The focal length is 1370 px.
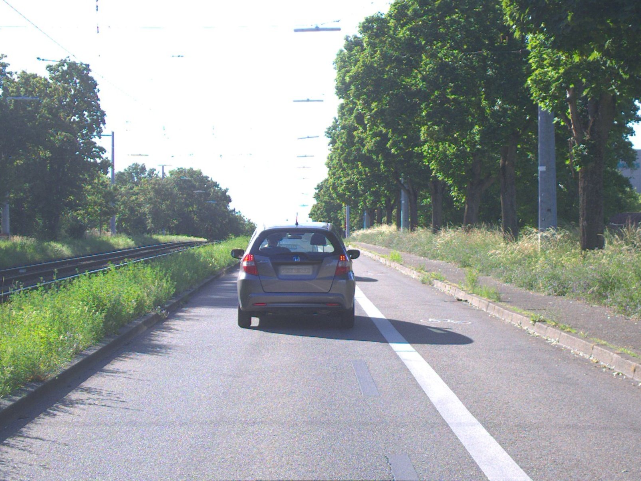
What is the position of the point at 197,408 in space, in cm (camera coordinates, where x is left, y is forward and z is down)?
(100, 1114, 135)

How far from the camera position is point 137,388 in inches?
495

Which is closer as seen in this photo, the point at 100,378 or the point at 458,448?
the point at 458,448

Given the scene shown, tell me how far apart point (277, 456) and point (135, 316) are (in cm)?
846

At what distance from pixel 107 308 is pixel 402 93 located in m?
27.0

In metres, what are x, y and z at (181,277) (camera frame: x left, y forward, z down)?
(2.51, 24.82, 0.66)

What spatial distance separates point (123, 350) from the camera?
15760mm

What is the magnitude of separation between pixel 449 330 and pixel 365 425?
9149mm

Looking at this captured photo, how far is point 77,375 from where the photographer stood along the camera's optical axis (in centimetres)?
1259

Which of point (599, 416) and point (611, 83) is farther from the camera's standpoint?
point (611, 83)

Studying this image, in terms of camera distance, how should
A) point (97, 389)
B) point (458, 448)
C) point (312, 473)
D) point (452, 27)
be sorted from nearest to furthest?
point (312, 473), point (458, 448), point (97, 389), point (452, 27)

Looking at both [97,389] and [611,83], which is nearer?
[97,389]

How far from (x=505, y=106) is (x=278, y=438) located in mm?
31072

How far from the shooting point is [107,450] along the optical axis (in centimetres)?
899

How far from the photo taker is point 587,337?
1719 centimetres

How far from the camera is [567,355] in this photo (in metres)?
16.1

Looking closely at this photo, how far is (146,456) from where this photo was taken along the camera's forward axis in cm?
883

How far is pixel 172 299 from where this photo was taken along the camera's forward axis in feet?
72.7

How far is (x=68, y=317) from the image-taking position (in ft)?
47.5

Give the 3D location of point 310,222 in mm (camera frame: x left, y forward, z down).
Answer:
(138, 18920, -242)

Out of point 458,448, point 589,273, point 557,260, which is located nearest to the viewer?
point 458,448

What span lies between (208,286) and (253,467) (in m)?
19.9

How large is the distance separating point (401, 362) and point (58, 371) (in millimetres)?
4398
